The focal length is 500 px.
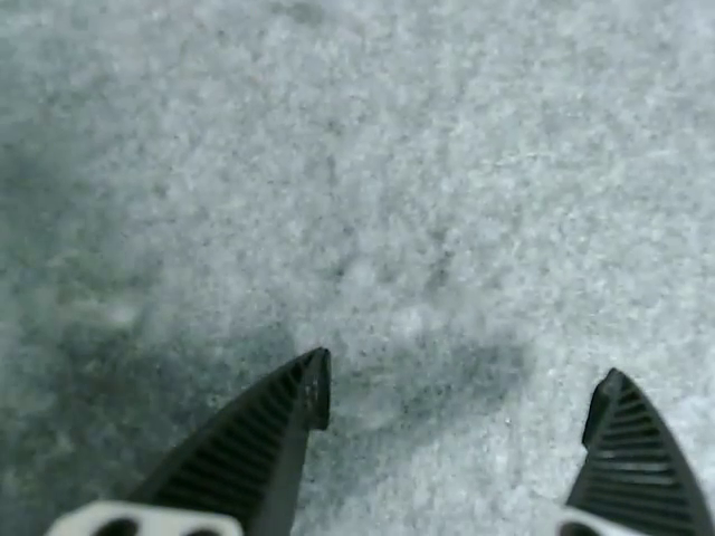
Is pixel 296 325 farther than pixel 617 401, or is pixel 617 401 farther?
pixel 296 325

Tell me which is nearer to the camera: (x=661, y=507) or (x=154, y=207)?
(x=661, y=507)

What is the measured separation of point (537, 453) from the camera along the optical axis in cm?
13.1

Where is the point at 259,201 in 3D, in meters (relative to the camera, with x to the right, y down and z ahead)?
(-0.031, -0.019, 0.140)

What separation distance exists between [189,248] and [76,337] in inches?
1.44

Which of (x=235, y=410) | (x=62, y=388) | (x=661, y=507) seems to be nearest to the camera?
(x=661, y=507)

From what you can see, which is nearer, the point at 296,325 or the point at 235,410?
the point at 235,410

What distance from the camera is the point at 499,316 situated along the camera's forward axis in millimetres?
137

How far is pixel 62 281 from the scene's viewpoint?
134mm

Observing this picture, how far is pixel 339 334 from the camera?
0.443 ft

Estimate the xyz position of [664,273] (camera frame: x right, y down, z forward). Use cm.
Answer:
(8.1, 0.1, 14.1)

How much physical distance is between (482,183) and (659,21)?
0.078m

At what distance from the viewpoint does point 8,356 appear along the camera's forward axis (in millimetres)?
131

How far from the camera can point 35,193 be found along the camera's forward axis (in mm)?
137

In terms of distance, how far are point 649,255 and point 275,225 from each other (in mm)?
105

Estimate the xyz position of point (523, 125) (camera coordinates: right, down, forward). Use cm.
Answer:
(4.4, -4.2, 14.7)

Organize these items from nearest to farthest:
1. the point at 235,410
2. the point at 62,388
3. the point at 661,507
the point at 661,507 < the point at 235,410 < the point at 62,388

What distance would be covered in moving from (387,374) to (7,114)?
0.128m

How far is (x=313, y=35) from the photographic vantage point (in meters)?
0.149

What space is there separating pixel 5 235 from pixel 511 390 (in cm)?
14.1

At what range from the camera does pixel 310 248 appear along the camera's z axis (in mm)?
139

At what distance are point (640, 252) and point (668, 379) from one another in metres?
0.035

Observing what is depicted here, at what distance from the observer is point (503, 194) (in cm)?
14.3
